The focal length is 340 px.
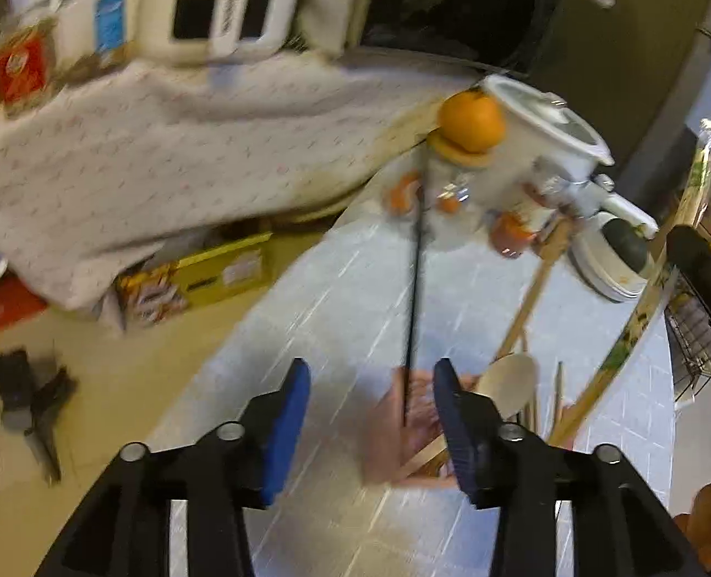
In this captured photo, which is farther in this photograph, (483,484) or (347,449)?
(347,449)

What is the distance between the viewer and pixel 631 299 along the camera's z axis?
42.5 cm

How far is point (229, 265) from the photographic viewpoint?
0.547 m

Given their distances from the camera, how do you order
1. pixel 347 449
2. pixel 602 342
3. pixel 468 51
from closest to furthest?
pixel 347 449, pixel 602 342, pixel 468 51

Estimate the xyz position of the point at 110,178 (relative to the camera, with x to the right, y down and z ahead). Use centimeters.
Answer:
(-34.3, -15.0, 36.3)

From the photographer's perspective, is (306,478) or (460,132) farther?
(460,132)

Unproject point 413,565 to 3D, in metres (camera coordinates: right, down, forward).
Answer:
(0.044, 0.229, 0.207)

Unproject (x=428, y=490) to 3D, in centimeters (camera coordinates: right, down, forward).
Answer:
(6.1, 17.5, 25.1)

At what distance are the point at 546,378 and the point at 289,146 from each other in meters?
0.496

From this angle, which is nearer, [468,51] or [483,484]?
[483,484]

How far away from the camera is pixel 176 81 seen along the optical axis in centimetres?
33.0

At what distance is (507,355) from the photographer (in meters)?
0.193

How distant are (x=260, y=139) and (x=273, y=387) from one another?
373 millimetres

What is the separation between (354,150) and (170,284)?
390mm

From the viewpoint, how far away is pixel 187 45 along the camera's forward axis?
1.005 ft

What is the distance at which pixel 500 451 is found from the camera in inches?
2.75

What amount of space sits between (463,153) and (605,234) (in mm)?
284

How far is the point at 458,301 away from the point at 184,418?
1.026 ft

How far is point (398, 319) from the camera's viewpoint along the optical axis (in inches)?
13.86

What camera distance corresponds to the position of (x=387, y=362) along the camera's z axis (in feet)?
1.049

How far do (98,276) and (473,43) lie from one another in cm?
72.9

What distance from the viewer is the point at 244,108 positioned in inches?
16.14

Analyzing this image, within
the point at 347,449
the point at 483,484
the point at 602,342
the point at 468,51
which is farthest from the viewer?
the point at 468,51
